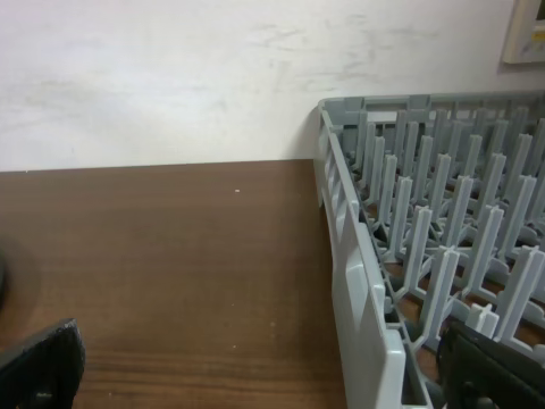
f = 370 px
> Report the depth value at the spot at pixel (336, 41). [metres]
0.530 m
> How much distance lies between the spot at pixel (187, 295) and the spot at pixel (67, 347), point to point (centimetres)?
27.0 cm
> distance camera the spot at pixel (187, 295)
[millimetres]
349 mm
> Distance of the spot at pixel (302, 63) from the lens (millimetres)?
544 mm
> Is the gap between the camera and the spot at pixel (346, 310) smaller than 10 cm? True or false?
false
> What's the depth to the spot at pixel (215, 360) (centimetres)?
28.6 cm
